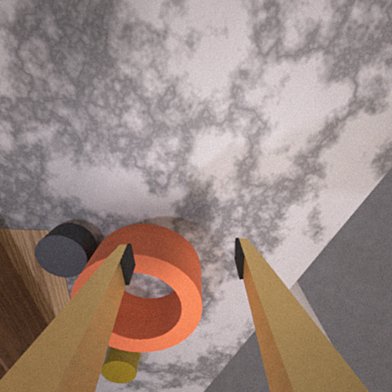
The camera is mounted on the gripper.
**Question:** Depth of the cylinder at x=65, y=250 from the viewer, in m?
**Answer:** 0.207 m.

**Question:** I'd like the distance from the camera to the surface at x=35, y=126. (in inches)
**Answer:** 7.5 in.

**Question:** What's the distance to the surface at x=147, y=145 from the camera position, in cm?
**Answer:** 19.5 cm.

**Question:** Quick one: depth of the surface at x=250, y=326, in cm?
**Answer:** 27.5 cm.

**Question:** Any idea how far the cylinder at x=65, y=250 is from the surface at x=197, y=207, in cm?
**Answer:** 12.2 cm.

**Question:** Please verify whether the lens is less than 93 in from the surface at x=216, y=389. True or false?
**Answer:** True.

